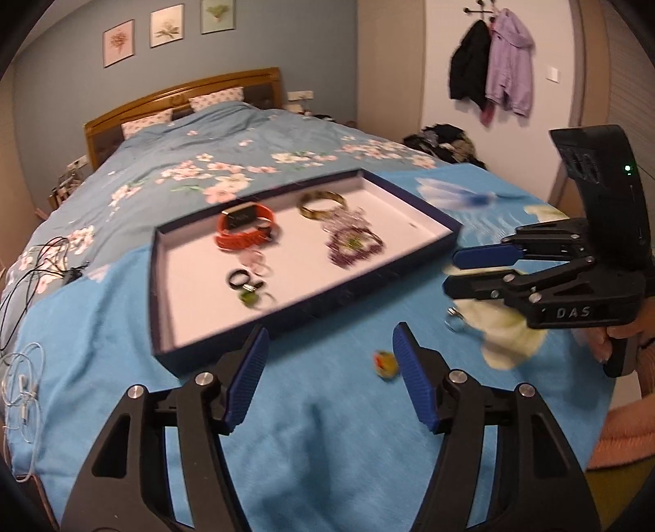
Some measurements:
Q: Tell me if the spot at x=428, y=298 is nearer to the camera than 300 mm. True or false?
A: True.
Q: Give me the difference in range between the spot at x=186, y=153 and the spot at x=458, y=298, the first being farther. Answer in millimetres. Leave out the unit.
A: 650
Q: Find the dark-rimmed white tray. Give the pixel, then the depth in millimetres. Don't guess: give "NOT_FOUND" if it isn't shown.
A: x=310, y=310, 178 mm
Q: please estimate depth for the small yellow-red trinket
Answer in millimetres. Leave out the unit. Don't guess: give "NOT_FOUND" if it isn't shown.
A: 152
